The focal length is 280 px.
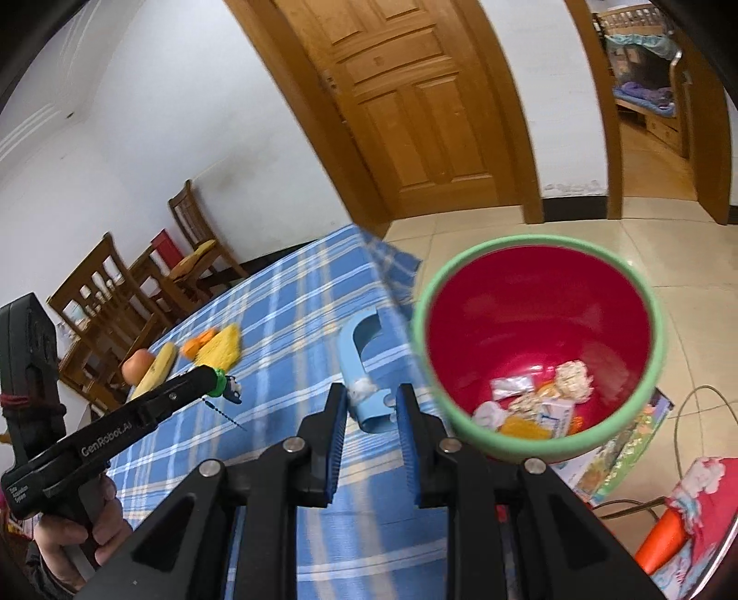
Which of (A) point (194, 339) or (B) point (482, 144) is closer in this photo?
(A) point (194, 339)

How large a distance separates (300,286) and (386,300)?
0.152 meters

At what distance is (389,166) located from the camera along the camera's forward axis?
1.395 m

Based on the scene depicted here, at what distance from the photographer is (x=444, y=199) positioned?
143.2 centimetres

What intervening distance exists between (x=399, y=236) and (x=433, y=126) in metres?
0.638

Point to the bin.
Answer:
(655, 333)

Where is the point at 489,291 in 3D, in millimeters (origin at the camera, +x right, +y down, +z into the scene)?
(146, -37, 323)

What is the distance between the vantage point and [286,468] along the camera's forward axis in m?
0.066

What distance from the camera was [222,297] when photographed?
0.491 metres

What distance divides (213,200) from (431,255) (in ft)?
4.838

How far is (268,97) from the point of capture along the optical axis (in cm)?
99.3

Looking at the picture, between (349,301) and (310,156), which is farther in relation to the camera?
(310,156)

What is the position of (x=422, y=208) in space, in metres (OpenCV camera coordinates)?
(0.305, -0.647, 1.524)

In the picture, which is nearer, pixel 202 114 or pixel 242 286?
pixel 242 286

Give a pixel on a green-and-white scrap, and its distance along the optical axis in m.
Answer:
(226,386), 0.177 m

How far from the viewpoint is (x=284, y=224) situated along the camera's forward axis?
162.1cm

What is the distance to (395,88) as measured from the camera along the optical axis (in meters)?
1.029

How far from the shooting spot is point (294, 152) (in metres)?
1.222

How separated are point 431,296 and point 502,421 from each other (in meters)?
0.224
